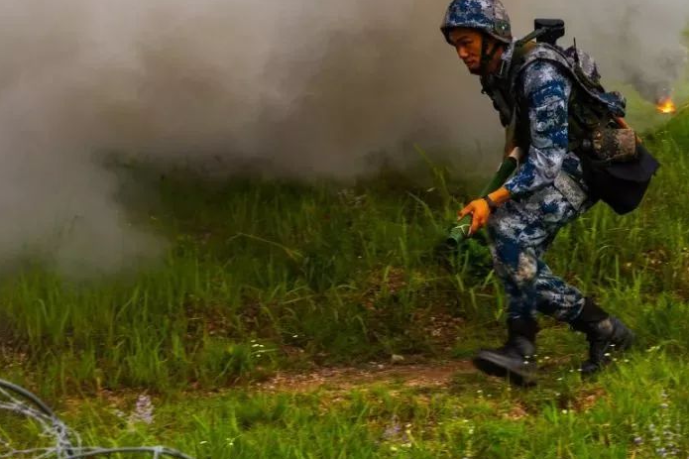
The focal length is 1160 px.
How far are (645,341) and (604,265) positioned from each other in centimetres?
102

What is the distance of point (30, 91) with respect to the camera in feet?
19.5

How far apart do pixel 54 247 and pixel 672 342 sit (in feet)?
10.4

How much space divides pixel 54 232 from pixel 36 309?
72 centimetres

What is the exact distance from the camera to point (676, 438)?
4125 mm

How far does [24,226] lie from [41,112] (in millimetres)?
611

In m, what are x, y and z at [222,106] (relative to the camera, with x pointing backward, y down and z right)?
(-6.46, -0.68, -0.68)

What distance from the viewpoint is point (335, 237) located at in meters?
6.36

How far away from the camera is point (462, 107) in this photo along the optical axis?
7.16 metres

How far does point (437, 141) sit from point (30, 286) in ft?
9.01

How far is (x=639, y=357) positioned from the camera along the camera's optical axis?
196 inches

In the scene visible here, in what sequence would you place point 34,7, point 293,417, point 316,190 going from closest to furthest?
point 293,417
point 34,7
point 316,190

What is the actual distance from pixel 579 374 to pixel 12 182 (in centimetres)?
318

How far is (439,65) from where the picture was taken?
6.99m

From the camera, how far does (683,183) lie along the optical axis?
739 cm

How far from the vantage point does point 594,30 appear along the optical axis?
7.13 metres

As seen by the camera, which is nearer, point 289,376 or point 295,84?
point 289,376

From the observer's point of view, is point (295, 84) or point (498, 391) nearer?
point (498, 391)

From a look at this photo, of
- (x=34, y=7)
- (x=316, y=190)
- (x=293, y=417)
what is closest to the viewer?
(x=293, y=417)

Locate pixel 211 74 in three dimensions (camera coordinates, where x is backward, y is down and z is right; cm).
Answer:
(-627, -83, -71)

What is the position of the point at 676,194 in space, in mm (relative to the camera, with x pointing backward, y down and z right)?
(-7217, -217, 2074)

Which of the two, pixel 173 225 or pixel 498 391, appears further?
pixel 173 225

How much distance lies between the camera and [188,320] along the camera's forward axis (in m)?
5.65
